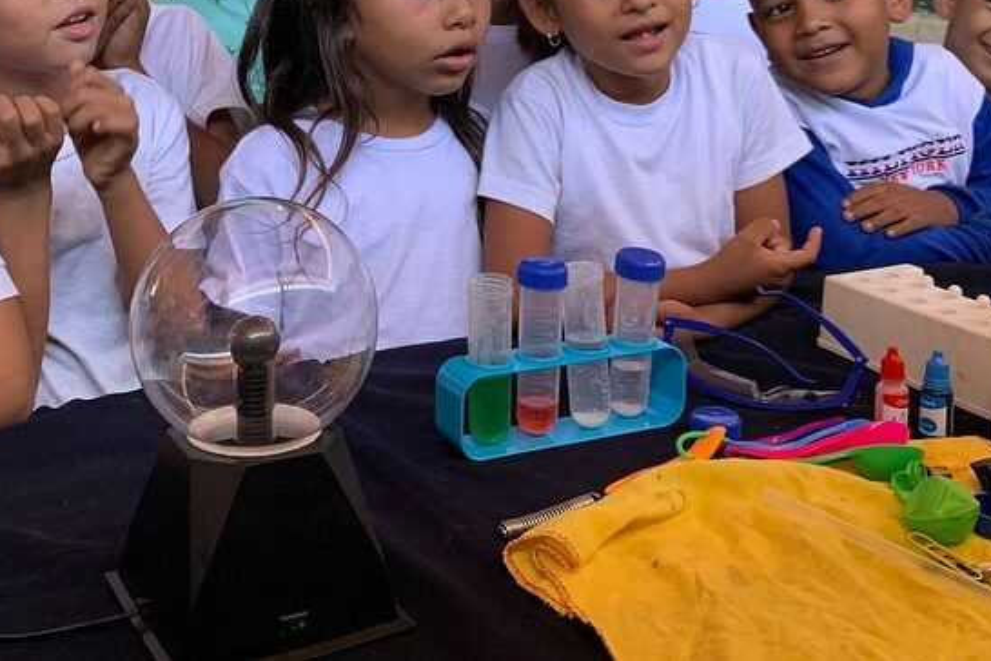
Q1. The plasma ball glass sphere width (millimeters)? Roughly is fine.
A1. 146mm.

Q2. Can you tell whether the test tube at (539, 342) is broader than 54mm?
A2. No.

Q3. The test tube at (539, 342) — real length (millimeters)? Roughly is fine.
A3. 117mm.

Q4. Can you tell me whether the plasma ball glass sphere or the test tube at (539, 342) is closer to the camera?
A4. The plasma ball glass sphere.

